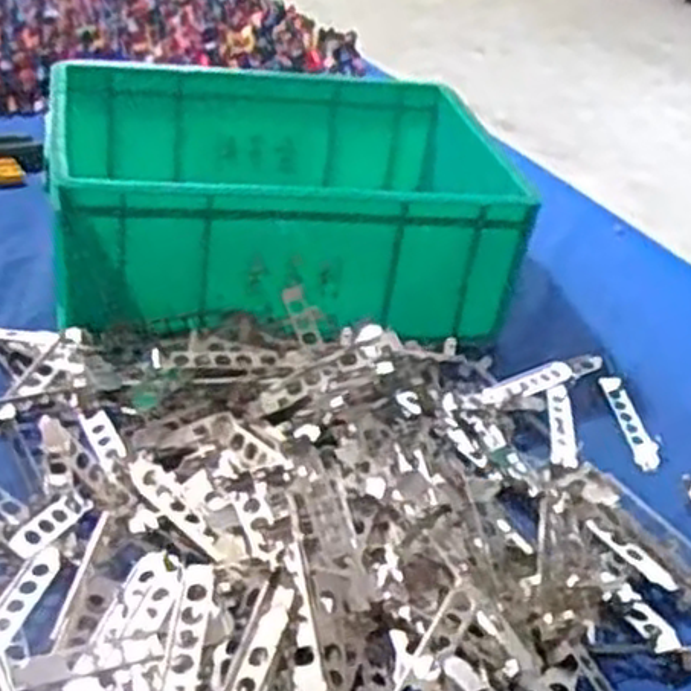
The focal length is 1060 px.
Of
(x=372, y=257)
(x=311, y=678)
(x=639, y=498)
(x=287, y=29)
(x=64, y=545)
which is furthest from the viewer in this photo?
(x=287, y=29)

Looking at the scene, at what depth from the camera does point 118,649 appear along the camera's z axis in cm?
56.8

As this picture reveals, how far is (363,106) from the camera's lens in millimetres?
1171

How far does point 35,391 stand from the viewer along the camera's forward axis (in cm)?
80.2

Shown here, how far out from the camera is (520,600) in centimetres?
65.1

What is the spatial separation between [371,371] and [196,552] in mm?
226

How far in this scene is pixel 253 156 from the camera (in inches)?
45.91

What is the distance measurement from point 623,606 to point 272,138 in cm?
67.0

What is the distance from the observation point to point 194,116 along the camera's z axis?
1.136 metres

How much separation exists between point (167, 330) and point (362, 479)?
0.279m

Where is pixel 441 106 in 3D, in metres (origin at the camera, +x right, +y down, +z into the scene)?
(0.102, -0.254, 1.178)

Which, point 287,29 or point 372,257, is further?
point 287,29

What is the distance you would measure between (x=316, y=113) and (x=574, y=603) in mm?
669

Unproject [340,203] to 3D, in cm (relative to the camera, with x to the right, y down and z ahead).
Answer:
(-0.5, -11.5, 89.0)

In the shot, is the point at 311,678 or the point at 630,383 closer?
the point at 311,678

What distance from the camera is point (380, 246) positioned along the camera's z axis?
0.914 meters

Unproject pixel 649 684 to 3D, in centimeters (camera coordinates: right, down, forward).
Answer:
(18.4, 20.5, 63.3)

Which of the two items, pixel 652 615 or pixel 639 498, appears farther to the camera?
pixel 639 498

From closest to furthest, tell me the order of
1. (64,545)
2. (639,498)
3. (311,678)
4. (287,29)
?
(311,678) → (64,545) → (639,498) → (287,29)

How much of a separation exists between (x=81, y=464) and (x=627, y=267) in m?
0.719

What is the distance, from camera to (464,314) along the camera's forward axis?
3.200ft

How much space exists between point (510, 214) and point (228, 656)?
501mm

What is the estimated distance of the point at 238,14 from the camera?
6.004 ft
